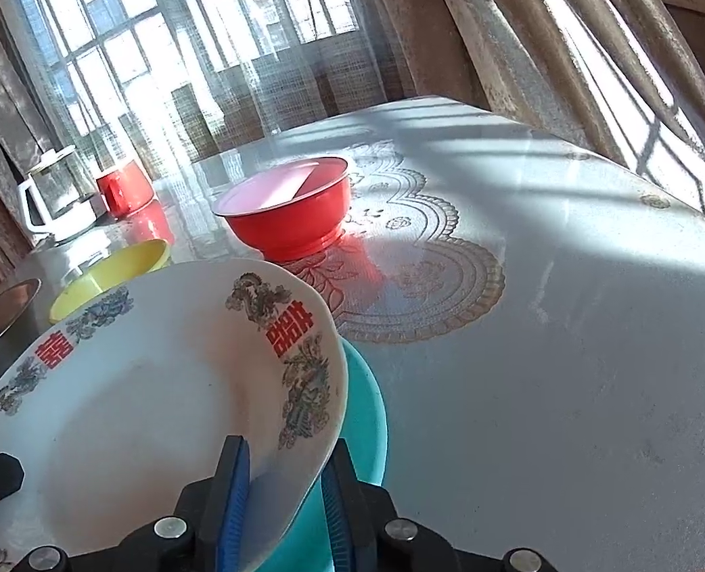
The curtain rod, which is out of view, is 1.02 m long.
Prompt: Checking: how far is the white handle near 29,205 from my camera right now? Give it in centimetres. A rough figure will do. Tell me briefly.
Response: It's about 60 centimeters away.

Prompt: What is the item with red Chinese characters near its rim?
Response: It is a white plate with a decorated rim.

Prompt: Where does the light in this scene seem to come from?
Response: Sunlight through the window

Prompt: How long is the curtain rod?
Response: 1.02 m

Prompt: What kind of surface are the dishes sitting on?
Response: A shiny, pale tabletop

